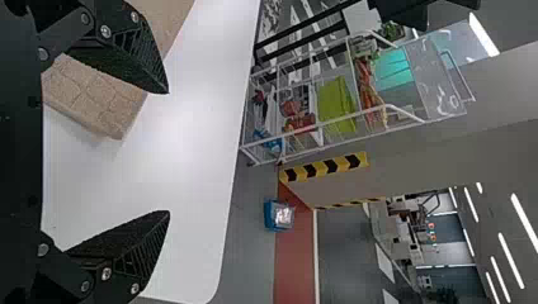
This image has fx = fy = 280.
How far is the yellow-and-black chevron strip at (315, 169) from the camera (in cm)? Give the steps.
Physical size ≈ 81.0 cm
Edge pixels: (279, 177), (367, 158)
Apparent size = √((367 - 279)² + (177 - 158)²) = 90 px
Depth = focal length · physical size / apparent size = 280 · 81.0 / 90 = 252.0 cm
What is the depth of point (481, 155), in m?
2.082
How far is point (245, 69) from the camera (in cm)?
67.2
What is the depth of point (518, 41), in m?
3.652
